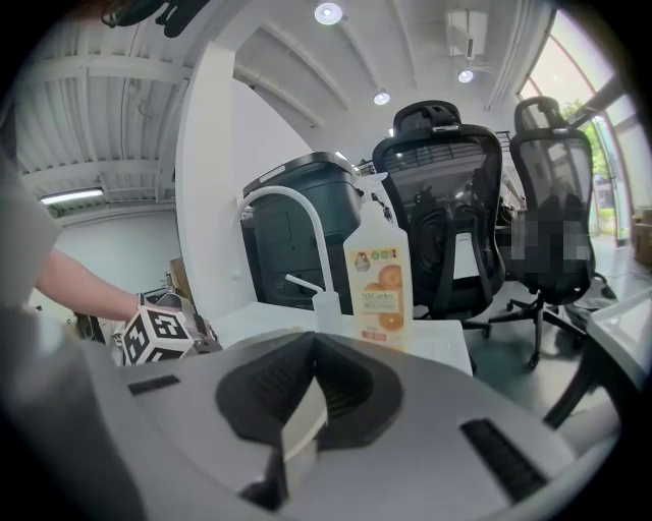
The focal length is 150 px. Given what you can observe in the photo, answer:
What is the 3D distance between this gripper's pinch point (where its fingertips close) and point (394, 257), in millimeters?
151

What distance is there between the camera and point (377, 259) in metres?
0.211

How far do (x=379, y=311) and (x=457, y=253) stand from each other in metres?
0.452

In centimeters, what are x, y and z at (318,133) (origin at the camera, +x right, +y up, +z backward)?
(-7.8, 441.3, -454.8)

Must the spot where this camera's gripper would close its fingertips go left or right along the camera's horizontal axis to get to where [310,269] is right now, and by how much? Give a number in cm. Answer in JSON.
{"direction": "left", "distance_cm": 3.4}

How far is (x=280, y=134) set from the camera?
1.977 meters

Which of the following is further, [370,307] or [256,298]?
[256,298]

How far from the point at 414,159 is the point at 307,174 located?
396mm

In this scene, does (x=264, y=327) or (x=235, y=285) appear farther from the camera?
(x=235, y=285)

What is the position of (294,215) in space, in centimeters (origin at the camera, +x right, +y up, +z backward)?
(-10.2, 17.3, -59.2)

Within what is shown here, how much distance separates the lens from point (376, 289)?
0.219 metres

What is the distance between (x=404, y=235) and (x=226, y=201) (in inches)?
27.49

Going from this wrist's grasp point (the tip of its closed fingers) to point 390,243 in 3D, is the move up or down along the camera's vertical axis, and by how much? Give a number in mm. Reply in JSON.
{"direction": "up", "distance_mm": 73}

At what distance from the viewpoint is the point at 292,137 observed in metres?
2.232

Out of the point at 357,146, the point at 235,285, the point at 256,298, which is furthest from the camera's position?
the point at 357,146

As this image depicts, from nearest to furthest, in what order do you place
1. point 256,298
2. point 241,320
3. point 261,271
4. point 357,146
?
1. point 241,320
2. point 256,298
3. point 261,271
4. point 357,146

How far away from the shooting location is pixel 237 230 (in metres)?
0.637

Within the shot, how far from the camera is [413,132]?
381 mm

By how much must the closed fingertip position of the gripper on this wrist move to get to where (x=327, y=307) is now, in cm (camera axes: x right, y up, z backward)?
(2.1, -4.4, -18.8)

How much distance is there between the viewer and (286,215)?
60.7cm

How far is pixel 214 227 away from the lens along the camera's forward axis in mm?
546

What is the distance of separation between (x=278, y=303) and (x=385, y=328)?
57.9cm

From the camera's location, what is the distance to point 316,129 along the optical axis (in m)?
4.530

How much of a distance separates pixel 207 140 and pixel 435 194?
3.213ft

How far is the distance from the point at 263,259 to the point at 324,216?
368mm

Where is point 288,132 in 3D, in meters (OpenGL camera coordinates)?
(-0.540, 2.146, -2.158)
